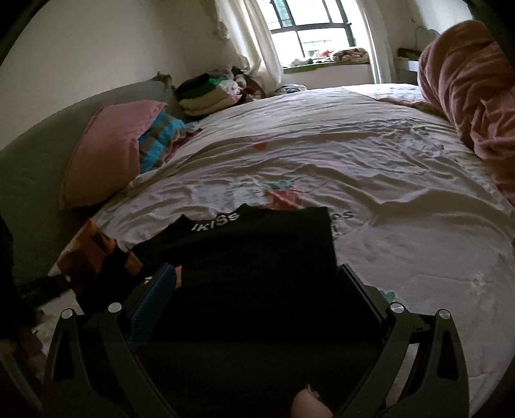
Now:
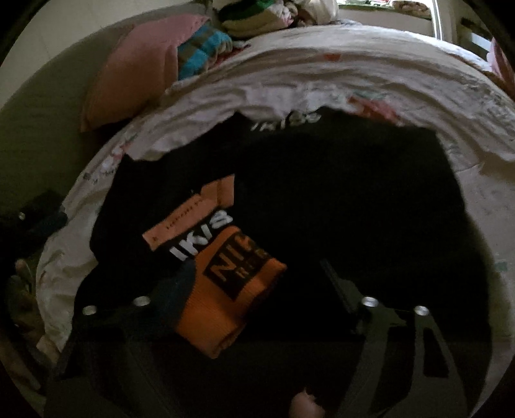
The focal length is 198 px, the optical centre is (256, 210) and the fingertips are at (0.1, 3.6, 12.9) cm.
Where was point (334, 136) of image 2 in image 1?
[249, 228]
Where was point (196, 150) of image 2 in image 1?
[157, 243]
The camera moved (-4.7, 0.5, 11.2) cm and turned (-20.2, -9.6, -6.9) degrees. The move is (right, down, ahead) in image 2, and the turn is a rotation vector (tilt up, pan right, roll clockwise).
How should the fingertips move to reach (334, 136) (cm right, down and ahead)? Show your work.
Match in image 1: (249, 228)
Lens distortion: too large to triangulate
Depth by eye: about 19.1 cm
Right of the camera: about 8.5 cm
Down from the camera: about -8.1 cm
Offset = (right, down, depth) - fingertips = (8.5, -8.1, 19.1) - (0.1, 3.6, 12.9) = (8.4, -11.7, 6.2) cm
Would the fingertips close on that exact spot? no
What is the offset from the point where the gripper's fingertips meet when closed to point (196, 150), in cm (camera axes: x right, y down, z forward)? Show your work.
Match in image 1: (157, 243)
Lens distortion: too large to triangulate
Depth by eye: about 26.5 cm
Right of the camera: about -8.6 cm
Down from the camera: about -8.7 cm
Offset = (right, down, depth) - fingertips = (-8.6, -8.7, 26.5) - (0.1, 3.6, 12.9) = (-8.7, -12.3, 13.6) cm
Would the fingertips close on that exact spot? no
